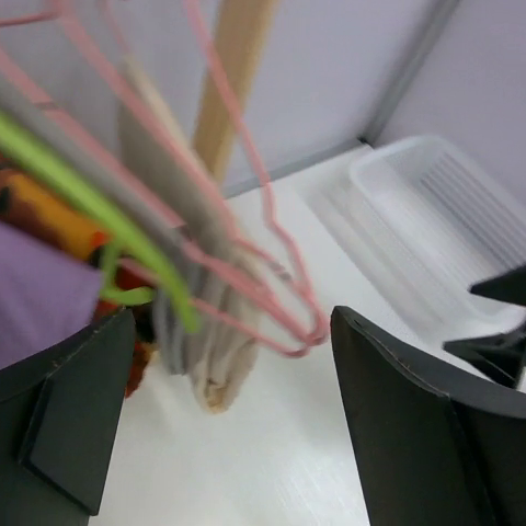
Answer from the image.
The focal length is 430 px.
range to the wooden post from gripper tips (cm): 28.7
